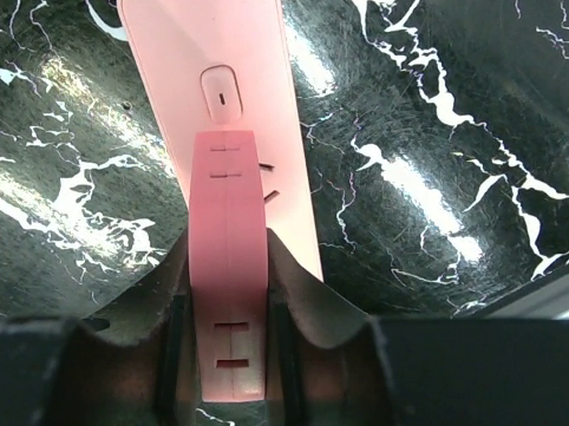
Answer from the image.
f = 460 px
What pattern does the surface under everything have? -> White marble-like veins
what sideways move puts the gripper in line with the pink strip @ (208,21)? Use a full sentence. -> The lateral move that lines the hand up with the pink strip @ (208,21) is 0.5 cm left.
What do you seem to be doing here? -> I seem to be picking up or placing a pink block at a flat pink piece.
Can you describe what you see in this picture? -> A dark gripper holds a glossy pink block with short dark slots over a flat, pale pink piece on a dark green marbled surface with white veins.
